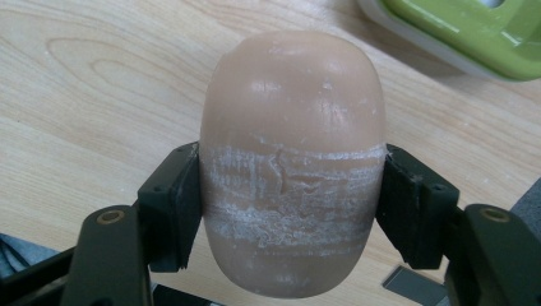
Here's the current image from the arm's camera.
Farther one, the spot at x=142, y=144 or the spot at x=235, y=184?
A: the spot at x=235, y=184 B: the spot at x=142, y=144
B
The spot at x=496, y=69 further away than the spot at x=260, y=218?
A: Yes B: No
A
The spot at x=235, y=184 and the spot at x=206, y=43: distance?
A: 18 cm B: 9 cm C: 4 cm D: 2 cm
B
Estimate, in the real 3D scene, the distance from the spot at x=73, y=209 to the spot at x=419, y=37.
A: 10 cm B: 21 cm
B
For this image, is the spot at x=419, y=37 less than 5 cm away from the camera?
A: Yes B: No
B
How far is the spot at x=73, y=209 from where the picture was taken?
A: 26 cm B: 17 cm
B
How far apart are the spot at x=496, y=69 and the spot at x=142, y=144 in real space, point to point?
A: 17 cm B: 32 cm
A
